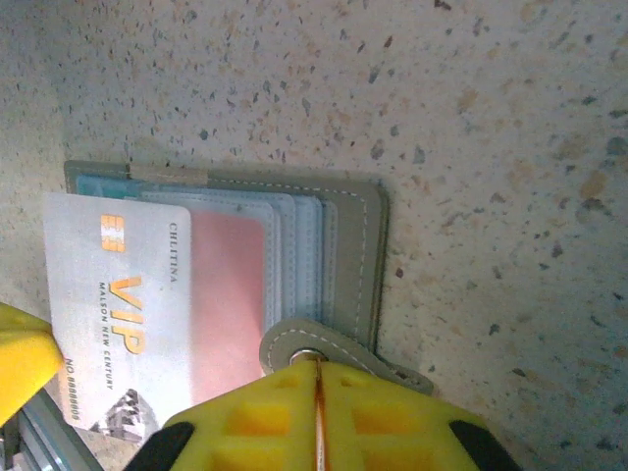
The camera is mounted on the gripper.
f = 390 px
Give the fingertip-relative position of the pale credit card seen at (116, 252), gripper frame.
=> left: 6.2 centimetres; up: 1.7 centimetres; forward: 3.4 centimetres
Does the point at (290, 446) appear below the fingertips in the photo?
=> yes
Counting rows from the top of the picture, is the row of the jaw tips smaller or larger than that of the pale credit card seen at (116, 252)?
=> larger
